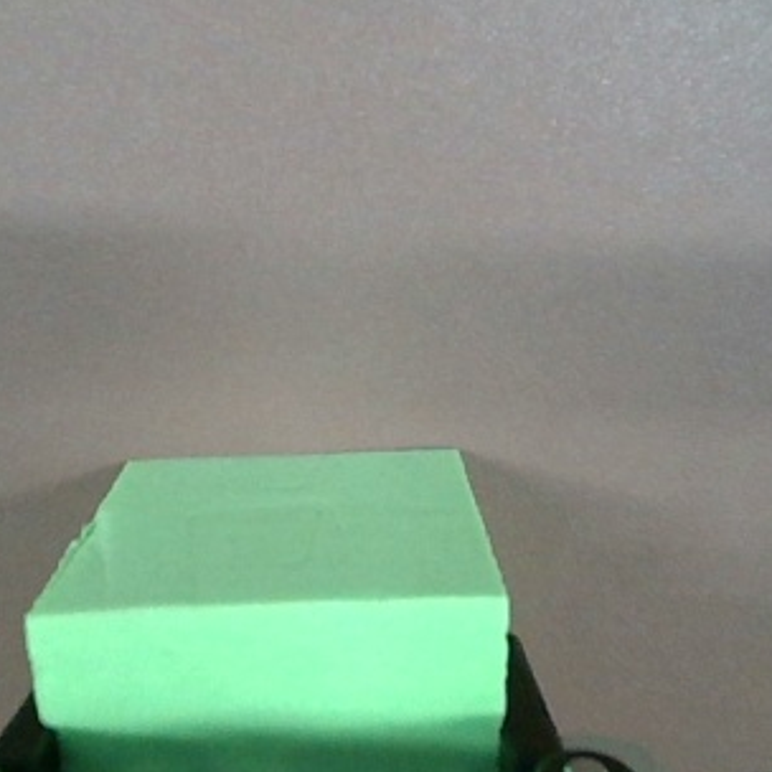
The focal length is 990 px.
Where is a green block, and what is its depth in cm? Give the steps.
Pixel: (265, 641)
Opposite edges: (36, 684), (504, 684)
Apparent size = 504 - 36 = 468 px
Real size ≈ 6.1 cm
Depth = focal length × real size / apparent size = 990 × 6.1 / 468 = 12.9 cm
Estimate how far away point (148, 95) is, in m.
0.169
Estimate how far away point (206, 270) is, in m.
0.175
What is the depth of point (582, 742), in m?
0.192
